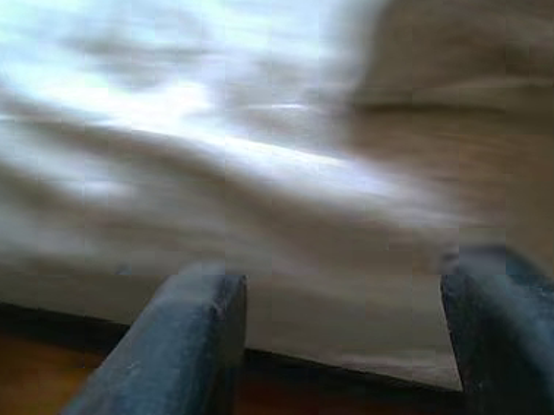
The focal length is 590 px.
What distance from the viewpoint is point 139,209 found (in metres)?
0.245

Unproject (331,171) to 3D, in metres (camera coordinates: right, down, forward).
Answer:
(0.020, -0.013, 0.213)

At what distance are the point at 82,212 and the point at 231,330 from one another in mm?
192

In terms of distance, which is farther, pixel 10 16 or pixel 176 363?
pixel 10 16

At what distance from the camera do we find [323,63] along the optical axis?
0.714ft

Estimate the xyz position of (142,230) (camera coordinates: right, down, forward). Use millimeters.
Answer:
(-57, 10, 249)

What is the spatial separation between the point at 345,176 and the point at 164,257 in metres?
0.091

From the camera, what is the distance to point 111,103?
23.2 cm

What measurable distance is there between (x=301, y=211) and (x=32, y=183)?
0.385 feet

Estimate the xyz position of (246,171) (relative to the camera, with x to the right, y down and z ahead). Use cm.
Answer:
(-1.2, -1.3, 22.2)

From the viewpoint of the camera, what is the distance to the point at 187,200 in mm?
237

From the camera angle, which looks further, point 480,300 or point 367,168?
point 367,168

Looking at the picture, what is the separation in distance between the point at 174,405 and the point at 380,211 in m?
0.163

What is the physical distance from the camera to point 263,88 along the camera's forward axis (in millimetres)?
221

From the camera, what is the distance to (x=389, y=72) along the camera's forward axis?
0.680 feet

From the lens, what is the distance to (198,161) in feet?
0.745

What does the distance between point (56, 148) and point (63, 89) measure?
23 mm

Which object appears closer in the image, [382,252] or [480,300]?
[480,300]

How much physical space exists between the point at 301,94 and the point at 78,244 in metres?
0.125

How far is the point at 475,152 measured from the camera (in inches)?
7.94

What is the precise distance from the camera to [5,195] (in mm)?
260
